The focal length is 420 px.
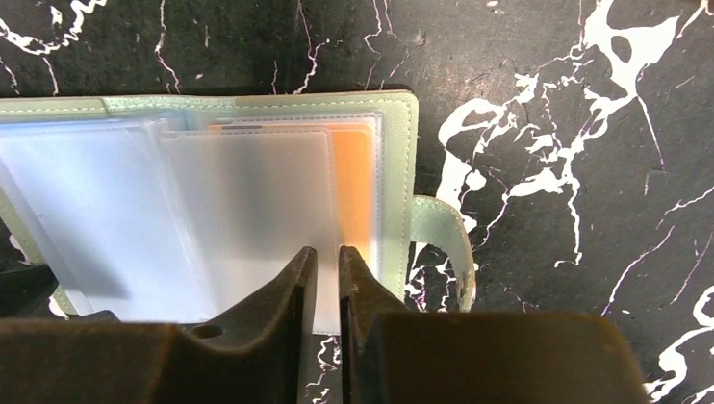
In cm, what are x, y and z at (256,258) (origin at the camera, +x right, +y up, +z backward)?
(-4.1, -2.3, -16.8)

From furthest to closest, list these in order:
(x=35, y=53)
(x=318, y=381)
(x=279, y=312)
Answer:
1. (x=318, y=381)
2. (x=35, y=53)
3. (x=279, y=312)

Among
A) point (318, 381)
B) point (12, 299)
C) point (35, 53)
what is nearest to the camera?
point (35, 53)

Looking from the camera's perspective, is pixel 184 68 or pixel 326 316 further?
pixel 326 316

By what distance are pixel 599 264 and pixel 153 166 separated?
0.18m

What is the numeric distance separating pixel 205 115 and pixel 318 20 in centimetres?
4.9

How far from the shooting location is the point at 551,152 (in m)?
0.15

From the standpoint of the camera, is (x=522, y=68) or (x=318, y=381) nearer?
(x=522, y=68)

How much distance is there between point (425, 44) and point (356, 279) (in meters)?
0.07

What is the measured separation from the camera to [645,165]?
150 mm

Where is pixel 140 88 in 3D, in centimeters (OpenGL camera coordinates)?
(-7.0, 3.7, -13.3)

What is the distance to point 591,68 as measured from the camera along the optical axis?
5.13 inches

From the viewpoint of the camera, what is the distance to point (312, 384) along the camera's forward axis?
0.23 meters

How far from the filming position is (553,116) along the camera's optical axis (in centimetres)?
13.9

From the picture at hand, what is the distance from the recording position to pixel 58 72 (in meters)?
0.13

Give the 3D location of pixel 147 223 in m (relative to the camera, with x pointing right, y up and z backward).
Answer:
(-0.081, -0.008, -0.158)

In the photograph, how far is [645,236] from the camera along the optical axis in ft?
0.55

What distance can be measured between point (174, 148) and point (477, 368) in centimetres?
13.7

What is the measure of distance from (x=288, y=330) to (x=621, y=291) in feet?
0.56

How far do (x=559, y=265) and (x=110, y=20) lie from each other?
0.611 feet

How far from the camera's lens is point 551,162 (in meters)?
0.15

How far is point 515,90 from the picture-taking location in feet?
0.44

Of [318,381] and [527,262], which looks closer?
[527,262]
